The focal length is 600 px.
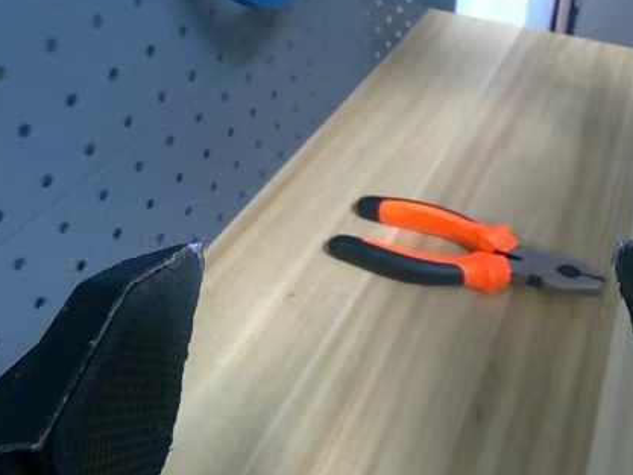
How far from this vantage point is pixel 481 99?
18.84 inches

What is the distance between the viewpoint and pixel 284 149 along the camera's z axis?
1.363 feet

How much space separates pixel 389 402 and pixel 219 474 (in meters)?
0.083

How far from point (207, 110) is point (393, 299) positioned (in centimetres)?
14.5

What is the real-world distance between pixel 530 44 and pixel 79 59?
0.447 m

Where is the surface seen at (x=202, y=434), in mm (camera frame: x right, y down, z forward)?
(-52, 90, 280)

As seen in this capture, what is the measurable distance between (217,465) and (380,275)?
0.134m

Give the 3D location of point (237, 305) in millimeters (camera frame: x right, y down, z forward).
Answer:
(-43, 37, 333)

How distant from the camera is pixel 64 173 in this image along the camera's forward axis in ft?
0.826

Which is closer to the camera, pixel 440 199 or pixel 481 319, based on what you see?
pixel 481 319

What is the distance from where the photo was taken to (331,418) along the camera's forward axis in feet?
0.928

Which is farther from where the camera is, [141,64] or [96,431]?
[141,64]

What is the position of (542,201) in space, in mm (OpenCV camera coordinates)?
(149, -24, 386)

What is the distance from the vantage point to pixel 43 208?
0.815ft

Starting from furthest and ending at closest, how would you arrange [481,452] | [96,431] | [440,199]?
[440,199] > [481,452] > [96,431]

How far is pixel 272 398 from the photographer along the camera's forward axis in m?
0.292

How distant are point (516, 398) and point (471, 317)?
0.051 meters

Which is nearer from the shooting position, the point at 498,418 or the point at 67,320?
the point at 67,320

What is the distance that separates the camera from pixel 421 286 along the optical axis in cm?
33.8

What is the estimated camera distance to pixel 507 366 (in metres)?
0.299

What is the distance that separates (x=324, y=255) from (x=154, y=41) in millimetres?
154

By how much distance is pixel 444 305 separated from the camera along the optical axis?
327 mm

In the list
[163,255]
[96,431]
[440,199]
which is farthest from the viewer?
[440,199]
